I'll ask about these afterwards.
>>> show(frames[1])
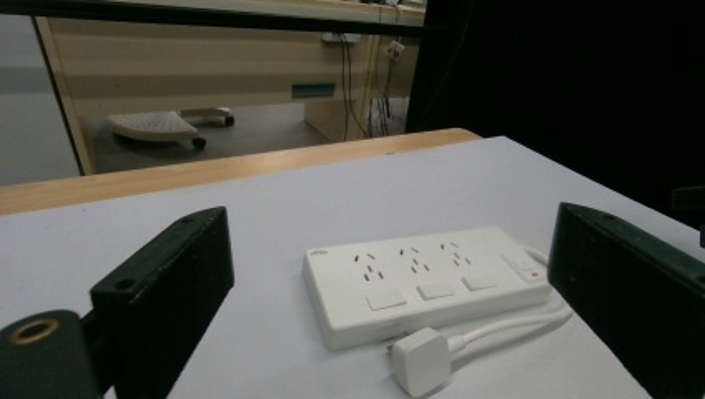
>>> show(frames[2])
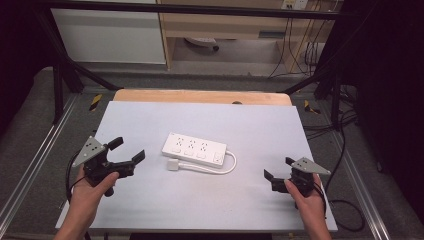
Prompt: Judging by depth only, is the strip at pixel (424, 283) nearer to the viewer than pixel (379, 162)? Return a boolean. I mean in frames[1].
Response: true

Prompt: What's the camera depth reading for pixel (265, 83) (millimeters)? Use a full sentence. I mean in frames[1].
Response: Pixel (265, 83) is at a depth of 1470 mm.

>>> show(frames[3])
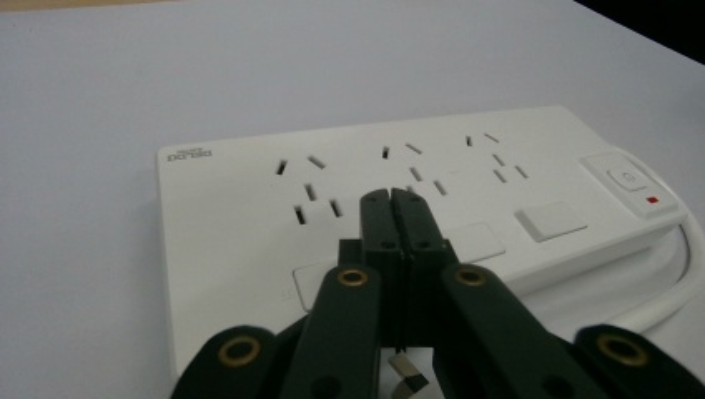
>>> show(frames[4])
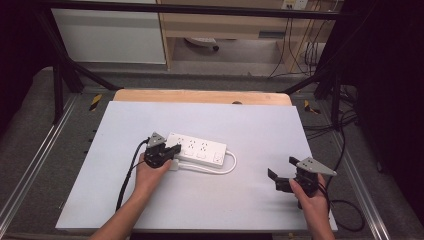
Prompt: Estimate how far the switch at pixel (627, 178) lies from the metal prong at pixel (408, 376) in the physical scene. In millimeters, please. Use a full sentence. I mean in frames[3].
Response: From the metal prong at pixel (408, 376) to the switch at pixel (627, 178) it is 150 mm.

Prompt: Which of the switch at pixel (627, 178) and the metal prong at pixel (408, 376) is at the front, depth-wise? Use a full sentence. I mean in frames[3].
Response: Weighing the switch at pixel (627, 178) against the metal prong at pixel (408, 376) for camera distance, the nearer is the metal prong.

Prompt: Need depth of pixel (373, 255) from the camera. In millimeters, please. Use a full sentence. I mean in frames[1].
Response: The camera sees pixel (373, 255) at a depth of 319 mm.

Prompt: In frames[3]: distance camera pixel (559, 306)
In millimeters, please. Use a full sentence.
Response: The distance between the lens and pixel (559, 306) is 145 mm.

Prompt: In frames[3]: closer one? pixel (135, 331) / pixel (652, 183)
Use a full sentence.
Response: Comparing pixel (135, 331) and pixel (652, 183), the smaller distance from the camera belongs to pixel (135, 331).

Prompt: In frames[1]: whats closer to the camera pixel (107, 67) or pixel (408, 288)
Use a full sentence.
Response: When pixel (107, 67) and pixel (408, 288) are compared by distance to the camera, the closer is pixel (408, 288).

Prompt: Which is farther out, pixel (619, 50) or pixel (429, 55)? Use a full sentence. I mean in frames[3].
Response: Of pixel (619, 50) and pixel (429, 55), the camera is farther from pixel (619, 50).

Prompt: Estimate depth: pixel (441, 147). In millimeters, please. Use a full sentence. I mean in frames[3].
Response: Pixel (441, 147) is at a depth of 160 mm.

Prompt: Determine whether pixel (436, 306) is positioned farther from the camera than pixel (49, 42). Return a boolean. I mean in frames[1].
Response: false

